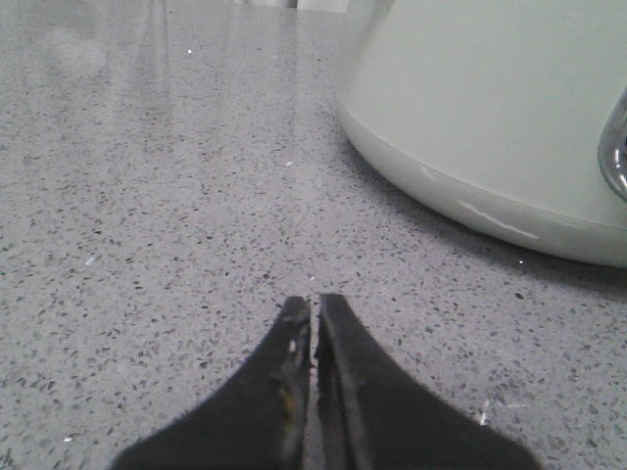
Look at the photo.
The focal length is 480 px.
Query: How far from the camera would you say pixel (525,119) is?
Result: Around 178 mm
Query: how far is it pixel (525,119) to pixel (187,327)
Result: Around 143 mm
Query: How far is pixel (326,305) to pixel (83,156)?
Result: Around 200 mm
